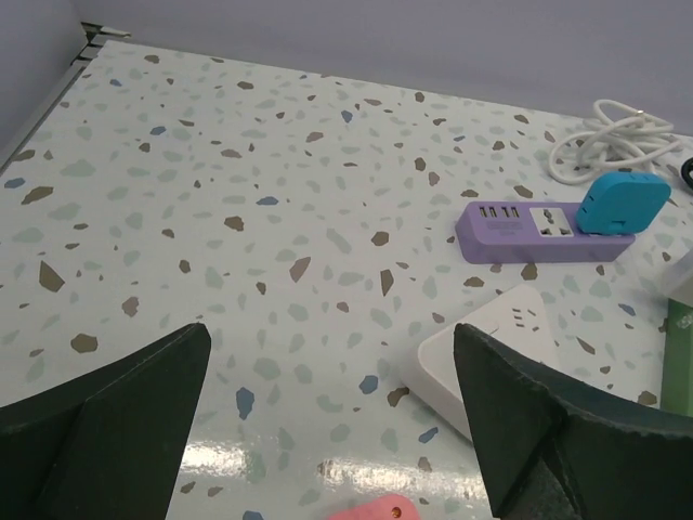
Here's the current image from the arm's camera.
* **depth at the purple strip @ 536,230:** 37.3cm
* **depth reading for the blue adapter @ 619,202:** 34.9cm
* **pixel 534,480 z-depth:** 8.5cm
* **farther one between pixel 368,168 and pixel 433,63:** pixel 433,63
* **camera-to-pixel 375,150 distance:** 44.9cm
